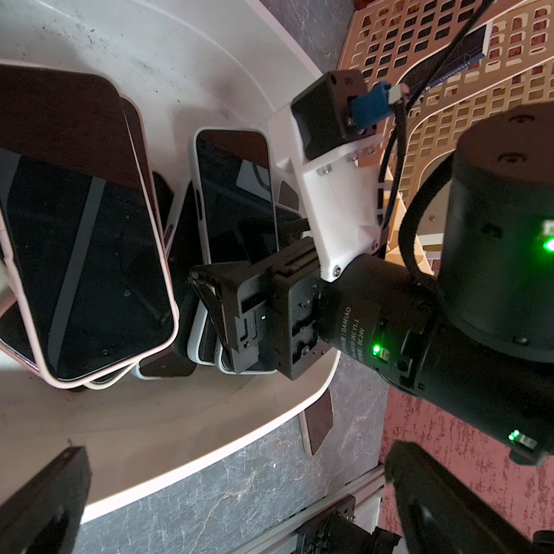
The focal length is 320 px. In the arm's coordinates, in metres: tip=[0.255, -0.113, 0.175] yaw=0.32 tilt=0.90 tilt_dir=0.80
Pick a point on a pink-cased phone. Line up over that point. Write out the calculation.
Pink-cased phone: at (48, 377)
Going straight down, the gripper lands at: (91, 370)
Error right in the picture ≈ -0.019 m
Error up in the picture ≈ 0.001 m
Picture right, in the arm's axes = (cos(yaw), sin(yaw)) = (cos(0.32), sin(0.32)) = (0.949, 0.315)
Picture up, in the arm's axes = (-sin(yaw), cos(yaw)) = (-0.315, 0.949)
Move = error right * picture right + error up * picture up = -0.019 * (0.949, 0.315) + 0.001 * (-0.315, 0.949) = (-0.018, -0.005) m
Target = tip + move = (0.255, -0.113) + (-0.018, -0.005) = (0.237, -0.118) m
Length of the move = sqrt((-0.018)^2 + (-0.005)^2) = 0.019 m
Lined up to begin with (within 0.02 m)? 0.019 < 0.02, so yes
